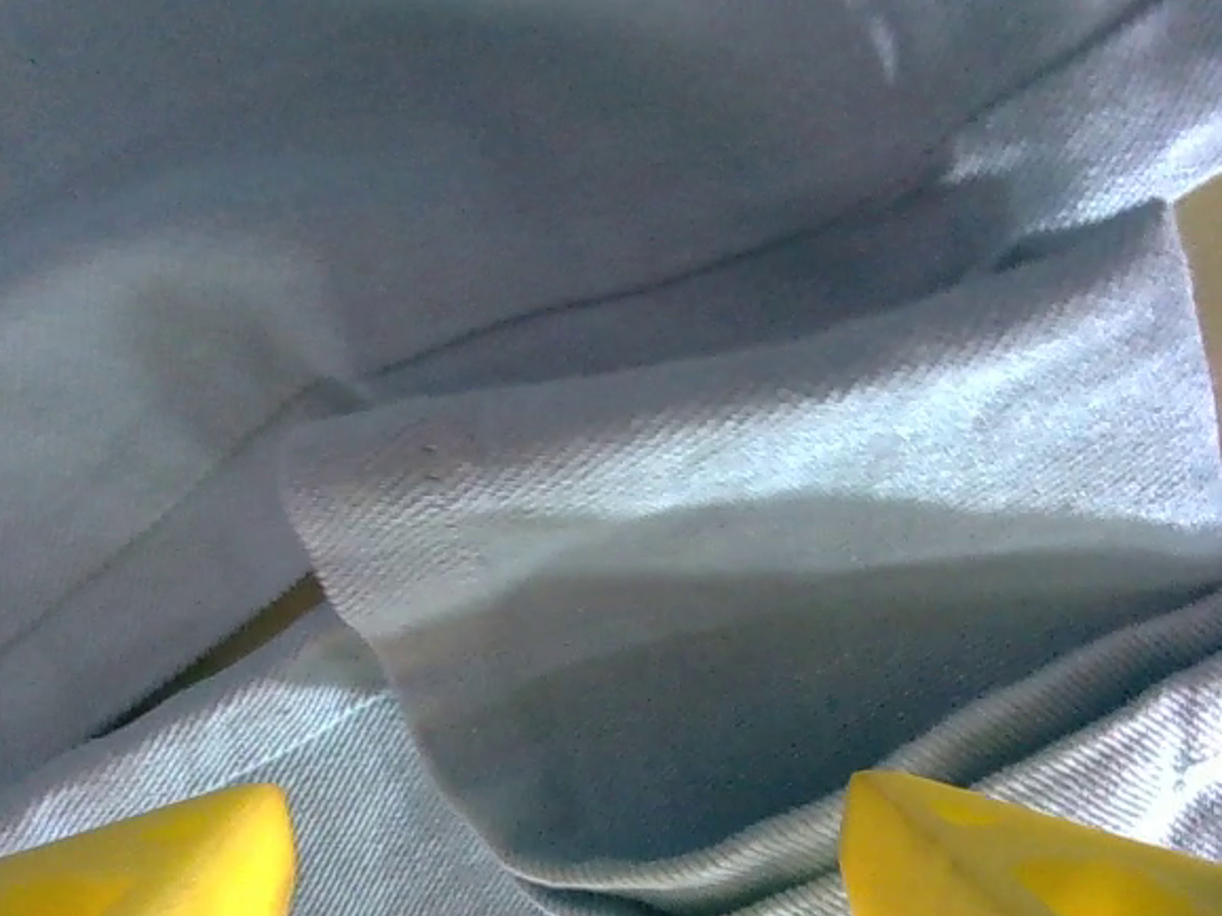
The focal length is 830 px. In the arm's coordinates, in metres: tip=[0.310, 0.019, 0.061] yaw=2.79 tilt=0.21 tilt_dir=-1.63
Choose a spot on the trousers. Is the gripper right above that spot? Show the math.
Trousers: pixel (716, 623)
Where the gripper would land: (581, 660)
Offset right in the image ≈ 0.022 m
Offset up in the image ≈ 0.006 m
Image right, in the arm's axes = (cos(yaw), sin(yaw)) = (cos(2.79), sin(2.79)) = (-0.939, 0.344)
Image up, in the arm's axes = (-sin(yaw), cos(yaw)) = (-0.344, -0.939)
Move = offset right · image right + offset up · image up = 0.022 · (-0.939, 0.344) + 0.006 · (-0.344, -0.939) = (-0.023, 0.002) m
New position = tip + move = (0.310, 0.019) + (-0.023, 0.002) = (0.287, 0.021) m
Length of the move = √((-0.023)² + 0.002²) = 0.023 m
Lined up (within 0.02 m)? 0.023 ≥ 0.02, so no
